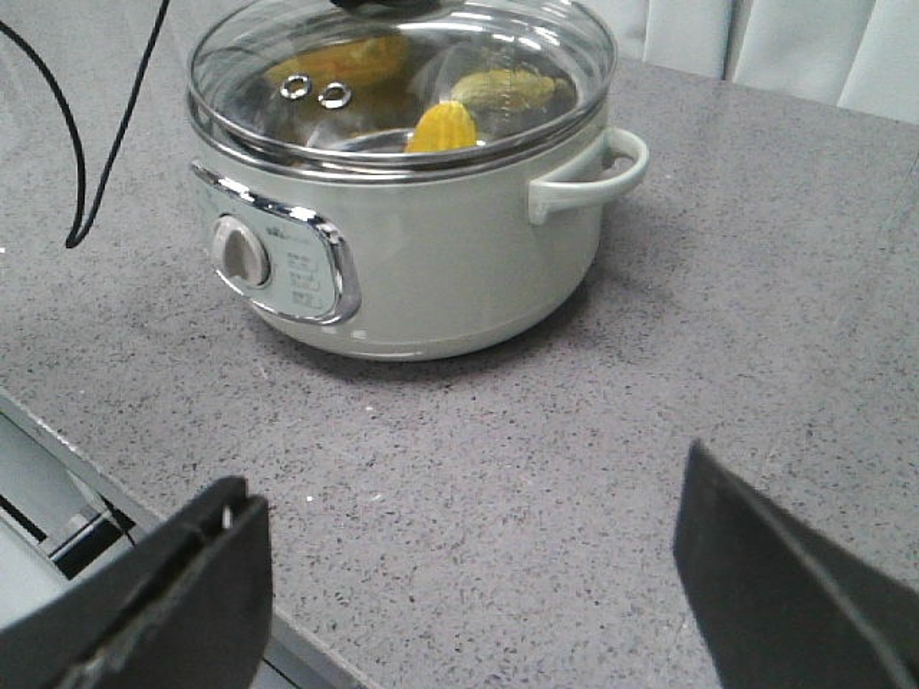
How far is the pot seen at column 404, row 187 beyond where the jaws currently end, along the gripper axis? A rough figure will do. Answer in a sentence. To be level with the pot seen at column 404, row 187, the gripper must still advance 0.23m.
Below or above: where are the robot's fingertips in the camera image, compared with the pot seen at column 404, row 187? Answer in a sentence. In the camera image, the robot's fingertips are below the pot seen at column 404, row 187.
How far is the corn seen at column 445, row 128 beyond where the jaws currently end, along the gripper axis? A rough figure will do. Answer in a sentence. To be level with the corn seen at column 445, row 128, the gripper must still advance 0.37m.
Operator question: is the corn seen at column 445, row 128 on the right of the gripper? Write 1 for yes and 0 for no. 0
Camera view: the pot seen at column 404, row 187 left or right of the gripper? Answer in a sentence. In the photo, the pot seen at column 404, row 187 is found to the left of the gripper.
